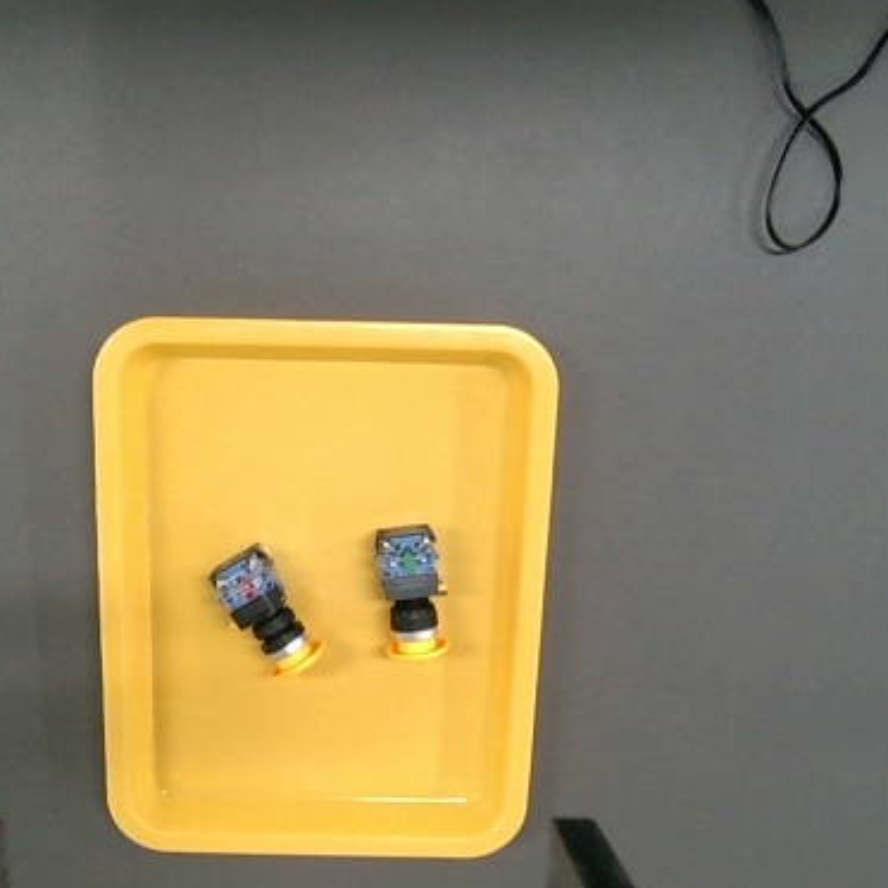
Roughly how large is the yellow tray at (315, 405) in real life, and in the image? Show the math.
True size ≈ 33.6 cm
Edges: (315, 856), (328, 323)
Apparent size = √((328 - 315)² + (856 - 323)²) = 533 px
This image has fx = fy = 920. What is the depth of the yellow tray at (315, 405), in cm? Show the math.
Depth = focal length × true size / apparent size = 920 × 33.6 / 533 = 58.0 cm
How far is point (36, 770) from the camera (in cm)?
61.0
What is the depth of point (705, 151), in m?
0.521
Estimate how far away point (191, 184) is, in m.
0.529
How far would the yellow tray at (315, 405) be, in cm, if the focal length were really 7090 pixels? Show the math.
Depth = focal length × true size / apparent size = 7090 × 33.6 / 533 = 446.9 cm
